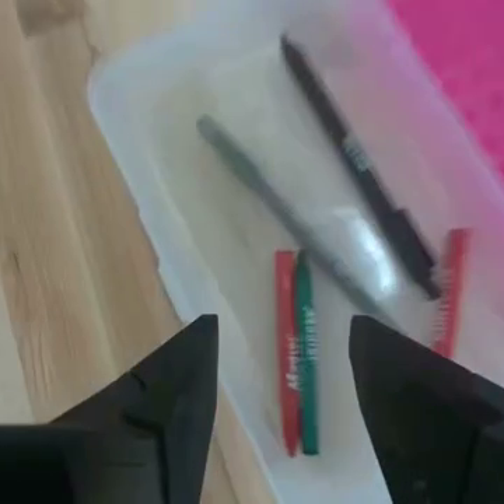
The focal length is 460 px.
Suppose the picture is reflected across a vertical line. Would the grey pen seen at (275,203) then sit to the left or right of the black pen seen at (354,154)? right
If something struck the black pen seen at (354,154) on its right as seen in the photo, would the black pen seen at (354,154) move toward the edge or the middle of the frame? the middle
